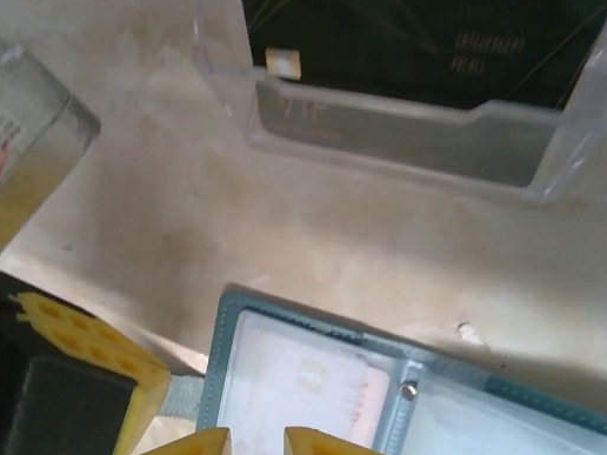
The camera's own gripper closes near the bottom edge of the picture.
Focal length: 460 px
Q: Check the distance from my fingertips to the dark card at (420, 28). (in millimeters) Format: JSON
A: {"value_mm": 105}
